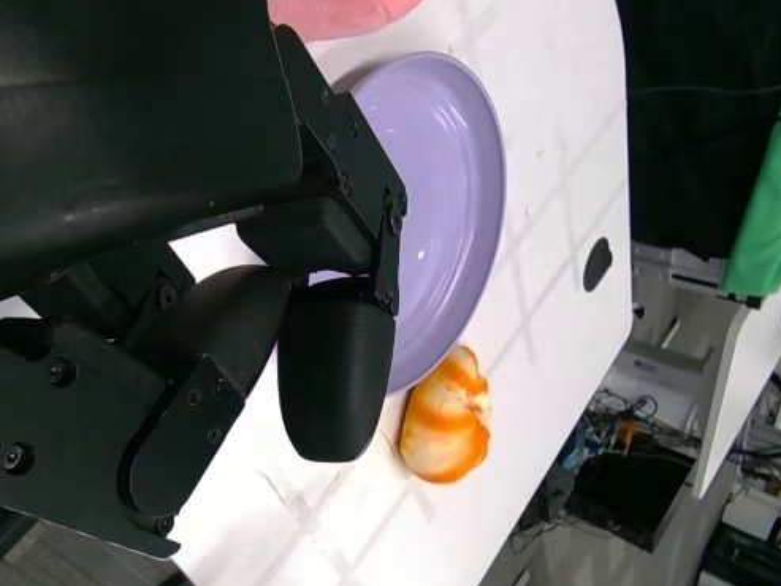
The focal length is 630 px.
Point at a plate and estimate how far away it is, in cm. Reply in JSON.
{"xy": [447, 181], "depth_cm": 42.1}
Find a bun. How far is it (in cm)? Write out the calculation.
Position in the image: (447, 422)
Endpoints: (443, 358), (443, 483)
Size in pixels = 483 - 358 = 125 px
Actual size ≈ 9.7 cm
Depth = focal length * actual size / size in pixels = 630 * 9.7 / 125 = 48.9 cm
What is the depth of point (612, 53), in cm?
55.7
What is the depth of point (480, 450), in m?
0.497
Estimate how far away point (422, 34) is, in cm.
36.9
